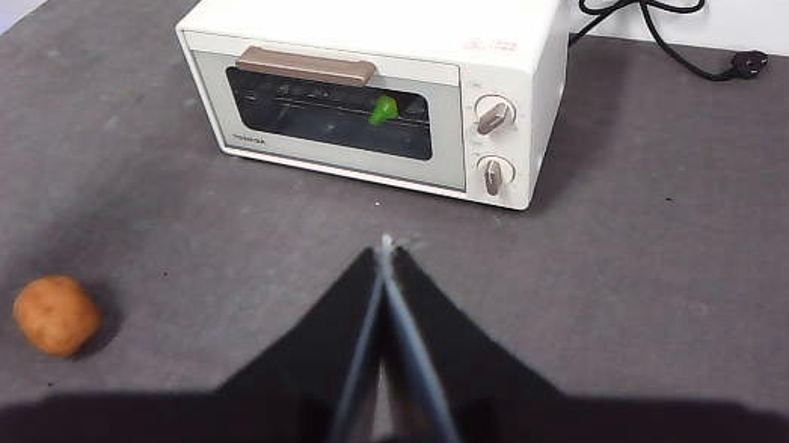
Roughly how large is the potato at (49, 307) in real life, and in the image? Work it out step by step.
True size ≈ 7.8 cm
Opposite edges: (26, 285), (84, 342)
Size in pixels = √((84 − 26)² + (342 − 285)²) = 81 px
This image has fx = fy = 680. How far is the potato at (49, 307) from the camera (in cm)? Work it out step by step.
Depth = focal length × true size ÷ size in pixels = 680 × 7.8 ÷ 81 = 65.5 cm
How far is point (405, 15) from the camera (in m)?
0.644
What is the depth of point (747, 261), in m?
0.642
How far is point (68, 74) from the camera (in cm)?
98.7
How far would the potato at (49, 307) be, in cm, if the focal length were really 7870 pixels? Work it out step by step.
Depth = focal length × true size ÷ size in pixels = 7870 × 7.8 ÷ 81 = 757.9 cm
